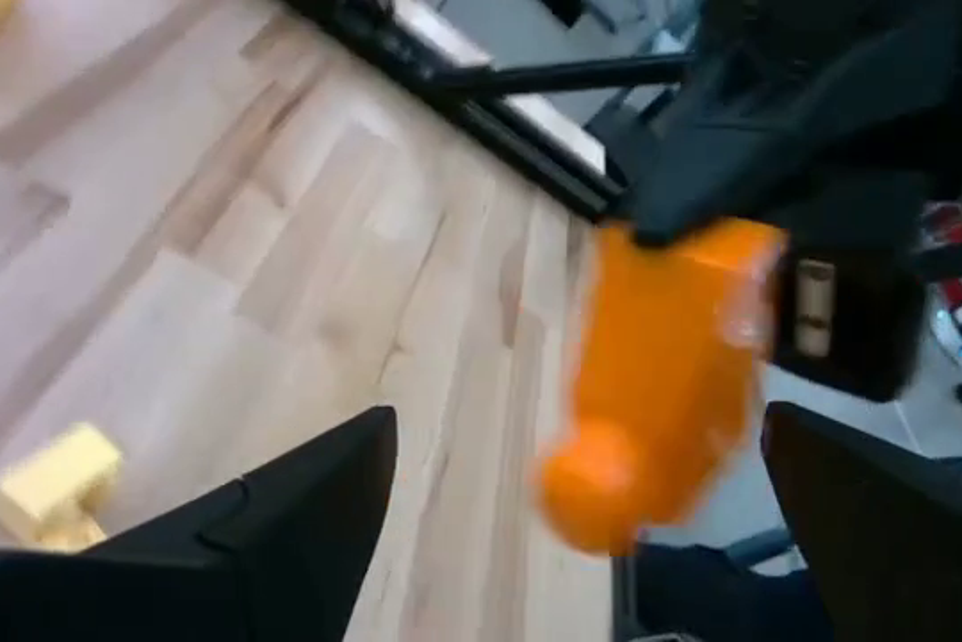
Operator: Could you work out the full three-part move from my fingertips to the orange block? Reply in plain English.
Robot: About 1.6 cm to the right, 0.1 cm up and 0.9 cm forward.
